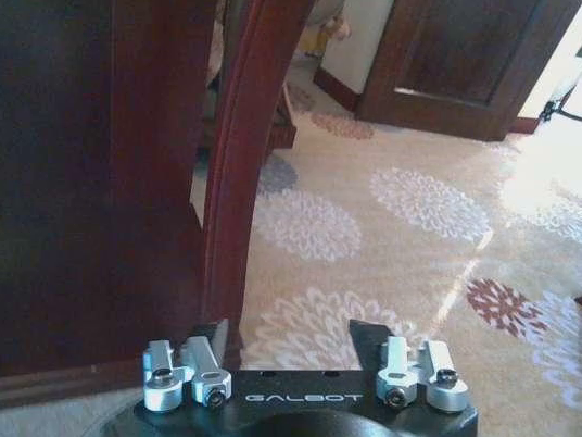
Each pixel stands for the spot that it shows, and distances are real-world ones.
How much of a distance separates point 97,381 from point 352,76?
72.93 inches

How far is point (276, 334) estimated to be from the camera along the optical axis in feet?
2.860

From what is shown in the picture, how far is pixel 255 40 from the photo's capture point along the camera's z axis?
0.473 meters

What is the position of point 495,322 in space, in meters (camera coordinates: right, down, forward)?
(0.513, 0.261, 1.079)

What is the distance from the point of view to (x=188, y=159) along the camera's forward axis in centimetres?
94.5

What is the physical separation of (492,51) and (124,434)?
2177 millimetres

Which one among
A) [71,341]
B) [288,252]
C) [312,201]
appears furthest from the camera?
[312,201]

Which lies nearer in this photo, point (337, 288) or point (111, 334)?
point (111, 334)

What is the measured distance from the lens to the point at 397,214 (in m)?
1.412

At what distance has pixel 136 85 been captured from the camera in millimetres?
796

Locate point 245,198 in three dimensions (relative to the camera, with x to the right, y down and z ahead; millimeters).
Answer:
(-65, -29, 615)

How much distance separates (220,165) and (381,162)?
1.248 meters

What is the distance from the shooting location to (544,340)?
1.066 m

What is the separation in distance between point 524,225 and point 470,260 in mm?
436

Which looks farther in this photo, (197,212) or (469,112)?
(469,112)

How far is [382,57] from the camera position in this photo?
1.929m

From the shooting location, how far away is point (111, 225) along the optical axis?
0.888 m

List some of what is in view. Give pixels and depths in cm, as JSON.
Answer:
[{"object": "table leg", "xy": [253, 135], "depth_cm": 56.5}]
